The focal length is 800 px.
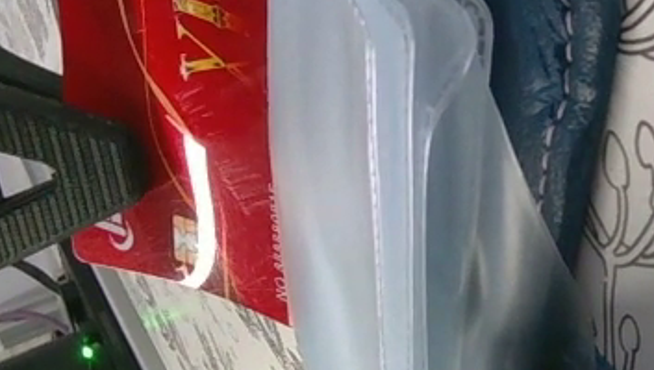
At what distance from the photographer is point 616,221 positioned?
0.074 m

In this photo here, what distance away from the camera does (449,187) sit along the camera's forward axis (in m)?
0.082

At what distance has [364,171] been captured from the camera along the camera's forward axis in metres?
0.096

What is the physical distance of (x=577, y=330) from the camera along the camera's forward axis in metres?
0.085

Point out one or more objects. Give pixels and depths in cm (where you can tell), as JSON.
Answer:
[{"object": "card holder", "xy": [560, 49], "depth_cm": 7.0}, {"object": "clear pocket", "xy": [430, 187]}, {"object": "red card", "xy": [171, 76], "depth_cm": 13.9}]

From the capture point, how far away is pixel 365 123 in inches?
3.62

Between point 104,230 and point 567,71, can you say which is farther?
point 104,230

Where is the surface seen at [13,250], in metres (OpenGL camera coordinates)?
(-0.059, -0.012, -0.169)

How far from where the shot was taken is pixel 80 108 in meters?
0.161

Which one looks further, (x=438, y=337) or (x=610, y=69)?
(x=438, y=337)

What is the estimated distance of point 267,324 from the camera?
20.6 centimetres

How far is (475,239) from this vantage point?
86mm

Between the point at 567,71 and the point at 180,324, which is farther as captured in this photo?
the point at 180,324

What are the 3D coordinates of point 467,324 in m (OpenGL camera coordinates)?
(0.017, -0.016, -0.093)

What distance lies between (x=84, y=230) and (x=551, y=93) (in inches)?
4.95
